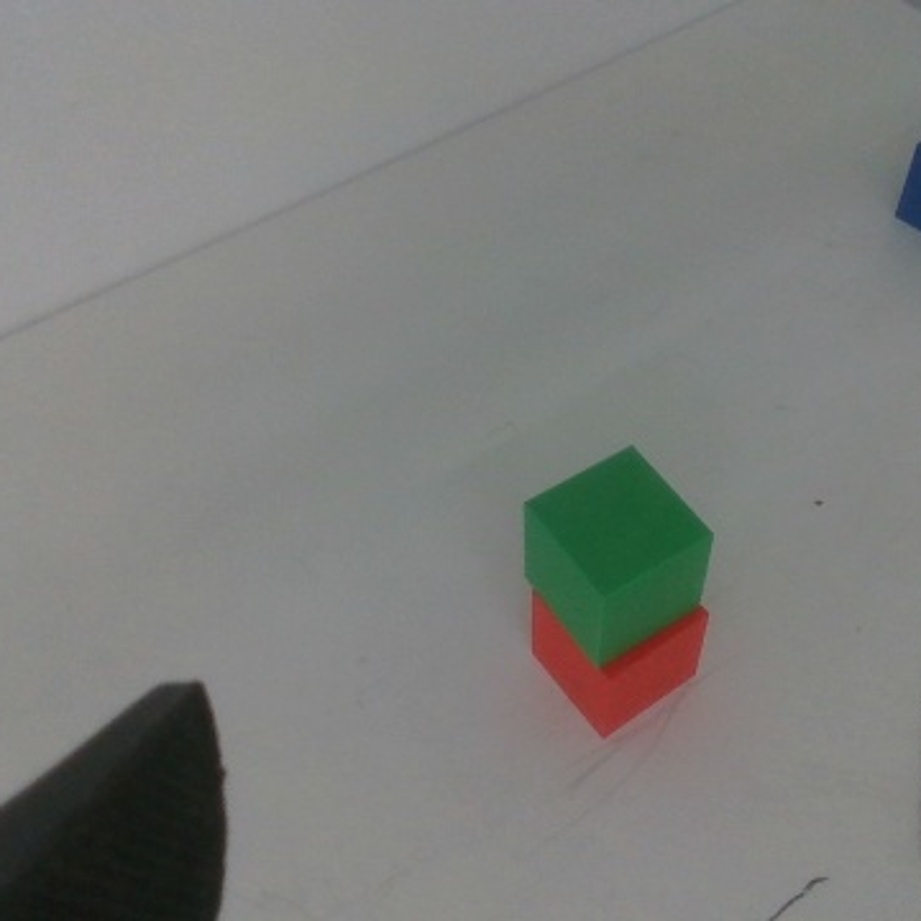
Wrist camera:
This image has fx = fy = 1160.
Question: In the photo, compared with the small matte bright-red cube at pixel (615, 689), is the small matte green cube at pixel (615, 538) down or up?
Answer: Up.

Question: Does the width of the small matte green cube at pixel (615, 538) fall short of 0.03 meters?
Answer: No.

Question: Would moving the small matte bright-red cube at pixel (615, 689) left or right bring it to the horizontal centre of the image?
Answer: Left.

